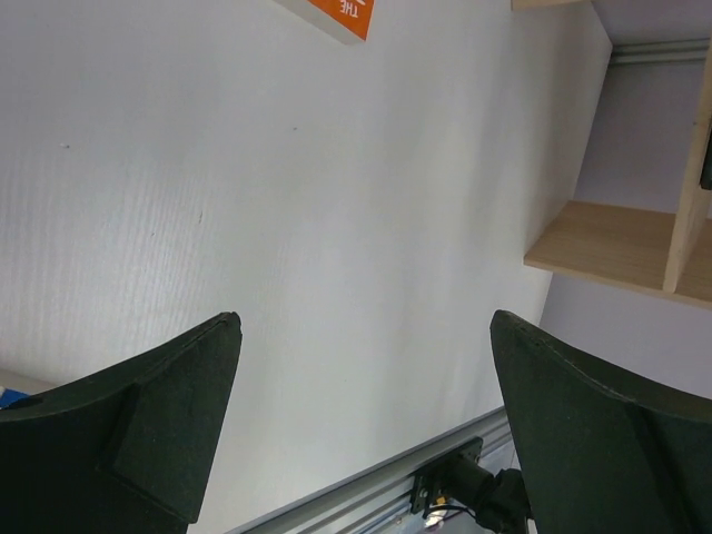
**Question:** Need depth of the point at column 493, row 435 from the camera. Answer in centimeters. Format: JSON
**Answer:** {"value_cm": 82.4}

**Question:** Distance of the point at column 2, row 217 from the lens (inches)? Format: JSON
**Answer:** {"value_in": 8.5}

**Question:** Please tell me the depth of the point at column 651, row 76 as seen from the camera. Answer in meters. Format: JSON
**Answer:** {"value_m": 0.792}

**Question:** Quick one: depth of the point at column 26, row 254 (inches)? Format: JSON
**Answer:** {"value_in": 8.9}

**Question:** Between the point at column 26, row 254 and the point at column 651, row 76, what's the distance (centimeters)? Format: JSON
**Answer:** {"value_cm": 97.2}

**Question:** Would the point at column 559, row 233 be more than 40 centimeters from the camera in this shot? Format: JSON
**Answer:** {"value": true}

